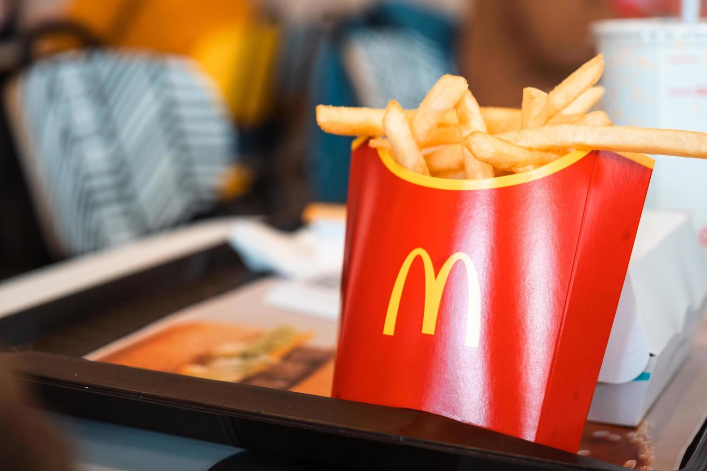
1. I need the width of the red french fry box at (x=485, y=289). Give it in mm. Reply in plain English.
116 millimeters
2. The french fry at (x=375, y=120) — depth, in mm? Reply in plain English.
About 417 millimeters from the camera.
